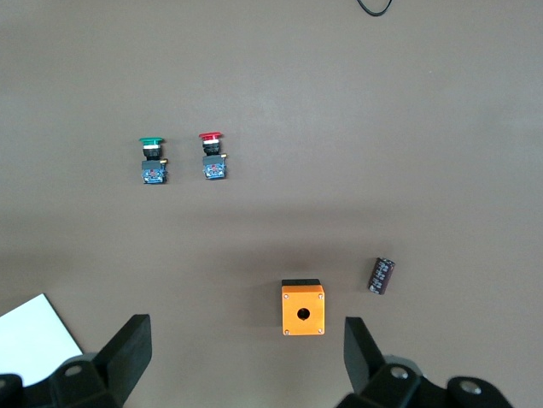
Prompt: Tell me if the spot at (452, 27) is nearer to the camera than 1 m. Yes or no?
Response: yes

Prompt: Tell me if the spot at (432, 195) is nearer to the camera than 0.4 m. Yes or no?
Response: no

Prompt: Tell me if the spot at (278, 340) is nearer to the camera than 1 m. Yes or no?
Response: yes

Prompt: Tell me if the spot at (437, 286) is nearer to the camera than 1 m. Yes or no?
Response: yes

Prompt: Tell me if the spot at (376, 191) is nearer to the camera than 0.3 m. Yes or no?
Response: no

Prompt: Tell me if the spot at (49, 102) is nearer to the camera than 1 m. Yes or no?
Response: yes

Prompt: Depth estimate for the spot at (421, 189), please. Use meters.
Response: 0.594 m

